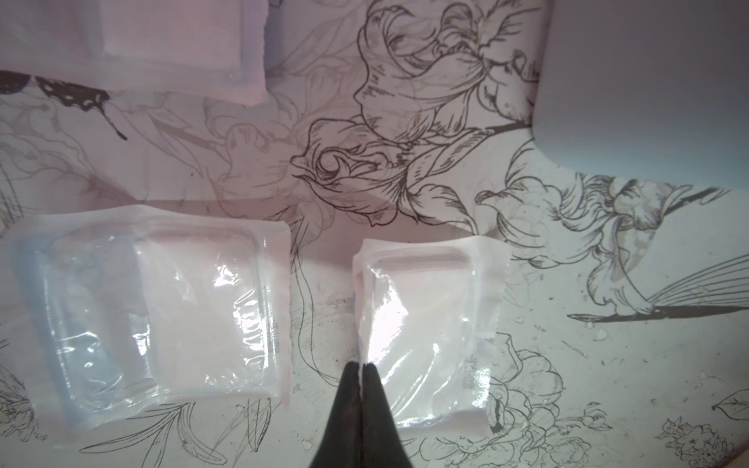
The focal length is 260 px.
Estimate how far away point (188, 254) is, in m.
0.12
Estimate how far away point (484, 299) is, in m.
0.13
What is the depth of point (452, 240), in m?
0.13
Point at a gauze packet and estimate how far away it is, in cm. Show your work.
Pixel: (427, 289)
Edges: (358, 335), (495, 335)
Apparent size = 495 - 358 = 137 px
Actual size ≈ 7.3 cm
Distance from the camera = focal length * actual size / apparent size = 260 * 7.3 / 137 = 13.9 cm
